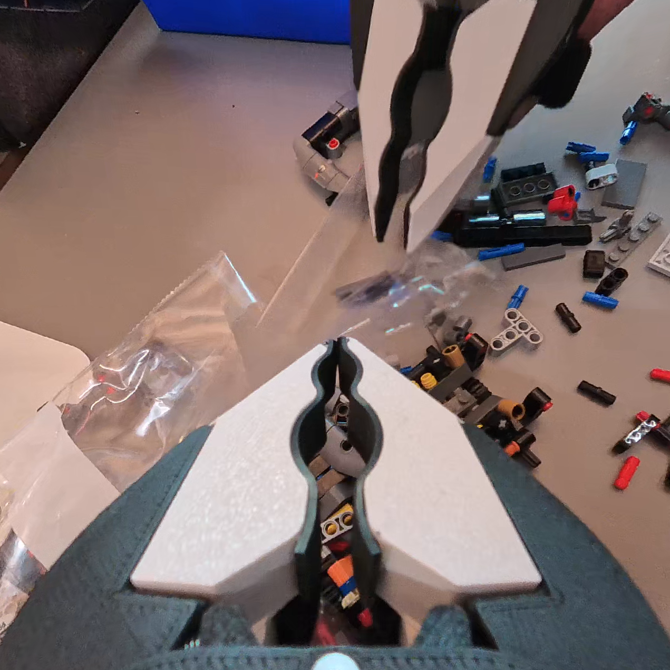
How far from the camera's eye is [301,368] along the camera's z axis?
0.12 m

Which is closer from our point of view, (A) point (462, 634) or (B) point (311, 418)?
(A) point (462, 634)

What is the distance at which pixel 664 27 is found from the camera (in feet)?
0.99

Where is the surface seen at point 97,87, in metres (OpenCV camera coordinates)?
(-0.201, -0.203, 0.393)

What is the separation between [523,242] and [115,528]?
0.779 ft

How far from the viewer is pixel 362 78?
0.20m

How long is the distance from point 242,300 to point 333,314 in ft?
0.18

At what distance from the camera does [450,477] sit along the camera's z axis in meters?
0.08

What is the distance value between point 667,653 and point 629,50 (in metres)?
0.36

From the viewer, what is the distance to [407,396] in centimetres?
10.3

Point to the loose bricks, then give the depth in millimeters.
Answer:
(540, 233), 238 millimeters

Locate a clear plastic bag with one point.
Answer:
(375, 287)

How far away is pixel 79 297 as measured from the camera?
28.7 centimetres

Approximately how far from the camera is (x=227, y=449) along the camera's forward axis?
0.281 feet

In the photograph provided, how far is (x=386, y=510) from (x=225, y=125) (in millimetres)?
336

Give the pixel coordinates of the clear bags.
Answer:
(162,363)

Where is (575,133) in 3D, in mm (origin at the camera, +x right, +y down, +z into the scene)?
(146, -118, 276)

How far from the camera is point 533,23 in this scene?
0.16 m

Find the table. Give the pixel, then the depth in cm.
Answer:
(139, 167), 33.6 cm
